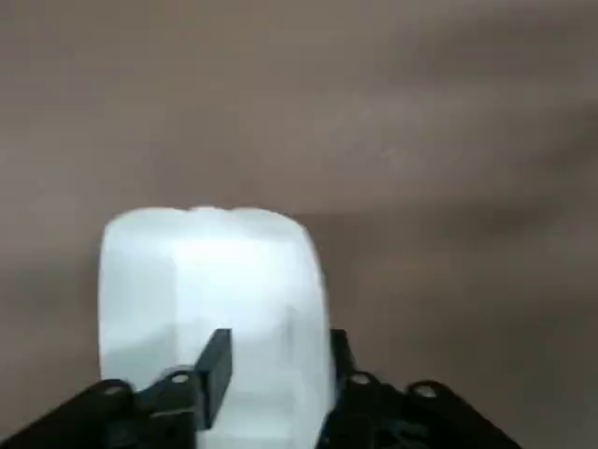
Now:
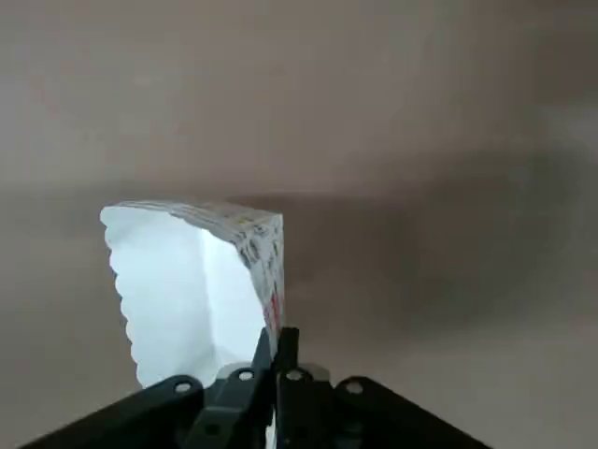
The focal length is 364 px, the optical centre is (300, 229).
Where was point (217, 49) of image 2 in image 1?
[60, 124]
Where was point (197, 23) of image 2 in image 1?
[38, 101]
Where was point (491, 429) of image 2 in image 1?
out of view
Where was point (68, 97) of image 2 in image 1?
out of view
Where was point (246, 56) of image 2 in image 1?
[90, 130]
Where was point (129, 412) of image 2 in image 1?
on the gripper
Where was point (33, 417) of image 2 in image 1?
out of view
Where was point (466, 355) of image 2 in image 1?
hidden
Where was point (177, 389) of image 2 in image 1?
on the gripper
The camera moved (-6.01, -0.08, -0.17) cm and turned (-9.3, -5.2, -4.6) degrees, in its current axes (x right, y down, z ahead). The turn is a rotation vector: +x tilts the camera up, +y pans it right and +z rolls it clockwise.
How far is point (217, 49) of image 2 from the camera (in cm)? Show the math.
Same point in image 1: (60, 124)
Lens distortion: small
Corrected for the turn = (60, 124) rotated by (9.3, 5.2, 4.6) degrees = (103, 46)
Disparity in x = 103 − 217 = -114 px
Pixels from centre = 103 − 300 = -197 px
Depth = (focal length × move right − pixels from centre × move ahead) / disparity = (364 × (-6.01) − (-197) × (-0.17)) / (-114) = (-2187.64 − 33.49) / (-114) = -2221.13 / (-114) = 19.5 cm
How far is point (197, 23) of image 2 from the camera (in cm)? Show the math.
Same point in image 1: (38, 101)
Lens distortion: small
Corrected for the turn = (38, 101) rotated by (9.3, 5.2, 4.6) degrees = (81, 20)
Disparity in x = 81 − 197 = -116 px
Pixels from centre = 81 − 300 = -219 px
Depth = (focal length × move right − pixels from centre × move ahead) / disparity = (364 × (-6.01) − (-219) × (-0.17)) / (-116) = (-2187.64 − 37.23) / (-116) = -2224.87 / (-116) = 19.2 cm
